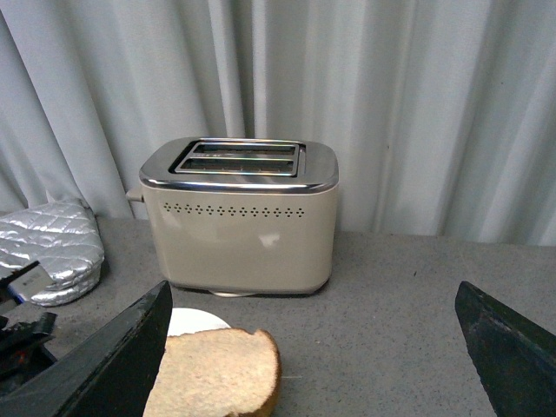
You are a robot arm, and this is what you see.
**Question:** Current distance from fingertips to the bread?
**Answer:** 252 millimeters

